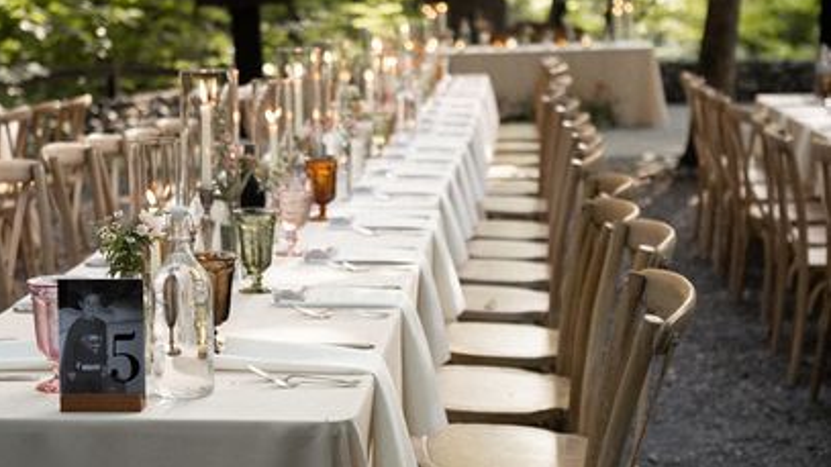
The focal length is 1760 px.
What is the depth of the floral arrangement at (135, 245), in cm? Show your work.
Edges: (97, 239), (166, 239)
Actual size ≈ 13.0 cm
Size in pixels = 166 − 97 = 69 px
Depth = focal length × actual size / size in pixels = 1760 × 13.0 / 69 = 331.6 cm
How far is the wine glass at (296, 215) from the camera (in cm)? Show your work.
Edges: (294, 176), (293, 254)
Actual size ≈ 20.1 cm
Size in pixels = √((294 − 293)² + (254 − 176)²) = 78 px
Depth = focal length × actual size / size in pixels = 1760 × 20.1 / 78 = 453.5 cm
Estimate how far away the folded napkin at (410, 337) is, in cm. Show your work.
Edges: (301, 291), (443, 403)
Actual size ≈ 38.3 cm
Size in pixels = √((443 − 301)² + (403 − 291)²) = 181 px
Depth = focal length × actual size / size in pixels = 1760 × 38.3 / 181 = 372.4 cm
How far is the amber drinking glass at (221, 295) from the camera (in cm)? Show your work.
Edges: (198, 252), (218, 351)
Actual size ≈ 20.4 cm
Size in pixels = √((218 − 198)² + (351 − 252)²) = 101 px
Depth = focal length × actual size / size in pixels = 1760 × 20.4 / 101 = 355.5 cm
